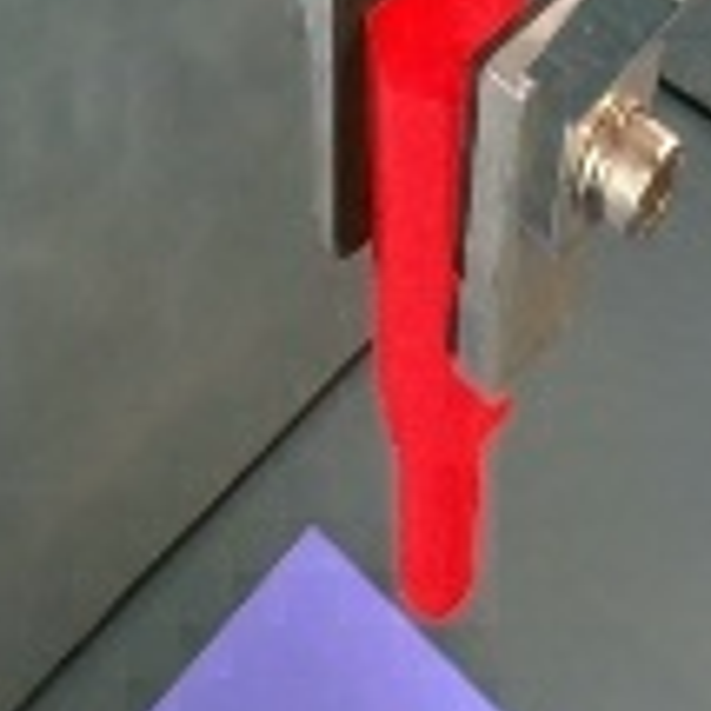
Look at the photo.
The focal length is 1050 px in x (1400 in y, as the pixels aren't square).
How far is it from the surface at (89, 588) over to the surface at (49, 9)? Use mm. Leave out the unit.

191

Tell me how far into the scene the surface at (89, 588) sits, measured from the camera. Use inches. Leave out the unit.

18.2

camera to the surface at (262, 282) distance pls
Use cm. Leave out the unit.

51.8

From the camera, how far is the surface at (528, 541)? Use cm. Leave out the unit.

49.1

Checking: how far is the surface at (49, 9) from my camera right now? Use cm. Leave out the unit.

46.4

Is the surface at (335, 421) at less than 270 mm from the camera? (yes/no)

No

